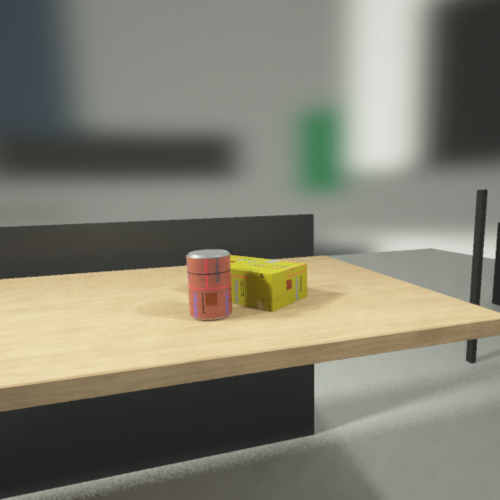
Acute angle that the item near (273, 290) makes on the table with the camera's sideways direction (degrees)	40
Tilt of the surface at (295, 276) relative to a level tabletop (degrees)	90
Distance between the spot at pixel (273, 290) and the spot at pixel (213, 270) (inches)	5
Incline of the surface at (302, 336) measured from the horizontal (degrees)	0
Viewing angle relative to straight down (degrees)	82
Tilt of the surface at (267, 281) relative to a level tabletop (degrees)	90
